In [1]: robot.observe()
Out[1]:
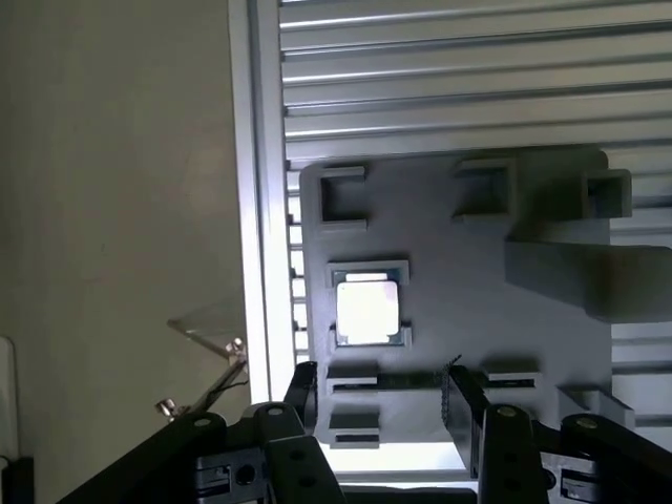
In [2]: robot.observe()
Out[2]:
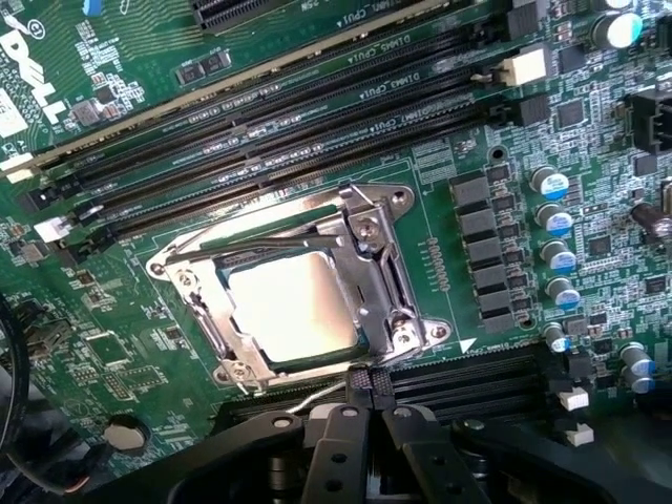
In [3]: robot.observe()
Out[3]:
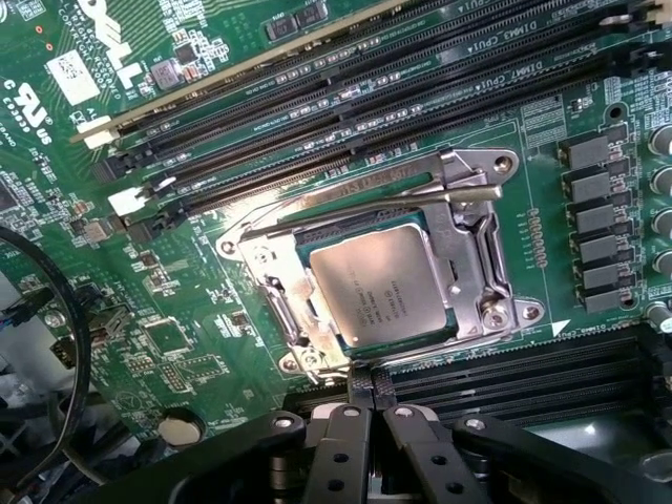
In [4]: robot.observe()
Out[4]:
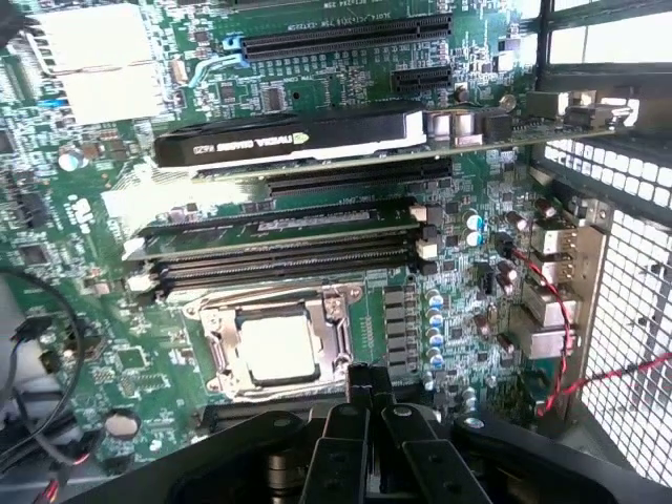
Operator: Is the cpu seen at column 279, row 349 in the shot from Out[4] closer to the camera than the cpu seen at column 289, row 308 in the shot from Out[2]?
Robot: No
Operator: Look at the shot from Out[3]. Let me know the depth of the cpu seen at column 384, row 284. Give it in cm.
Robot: 13.9cm
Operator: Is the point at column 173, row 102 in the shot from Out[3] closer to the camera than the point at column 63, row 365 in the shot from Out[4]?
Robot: Yes
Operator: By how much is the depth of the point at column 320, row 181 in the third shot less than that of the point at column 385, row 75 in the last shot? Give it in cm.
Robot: 5.7cm
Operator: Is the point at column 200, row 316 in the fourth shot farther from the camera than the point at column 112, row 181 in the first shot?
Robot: No
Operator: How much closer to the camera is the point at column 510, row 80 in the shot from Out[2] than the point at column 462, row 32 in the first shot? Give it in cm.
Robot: 18.8cm
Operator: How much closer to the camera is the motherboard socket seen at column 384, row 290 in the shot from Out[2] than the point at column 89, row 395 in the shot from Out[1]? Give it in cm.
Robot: 108.0cm
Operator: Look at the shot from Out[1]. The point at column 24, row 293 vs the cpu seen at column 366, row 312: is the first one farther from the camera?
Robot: Yes
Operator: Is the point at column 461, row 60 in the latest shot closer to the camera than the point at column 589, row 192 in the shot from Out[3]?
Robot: No
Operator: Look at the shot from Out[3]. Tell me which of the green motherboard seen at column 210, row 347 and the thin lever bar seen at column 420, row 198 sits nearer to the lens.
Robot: The thin lever bar
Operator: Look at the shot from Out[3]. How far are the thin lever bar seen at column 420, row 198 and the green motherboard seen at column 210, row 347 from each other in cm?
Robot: 10.6cm
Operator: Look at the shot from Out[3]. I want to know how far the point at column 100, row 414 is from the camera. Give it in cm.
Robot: 22.7cm
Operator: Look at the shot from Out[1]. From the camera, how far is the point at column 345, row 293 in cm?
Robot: 28.3cm
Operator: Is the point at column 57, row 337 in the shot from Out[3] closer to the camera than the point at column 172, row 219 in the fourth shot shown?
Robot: Yes
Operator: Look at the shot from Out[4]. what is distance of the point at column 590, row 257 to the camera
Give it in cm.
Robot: 20.0cm
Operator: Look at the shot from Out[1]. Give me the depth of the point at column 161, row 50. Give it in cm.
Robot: 117.4cm
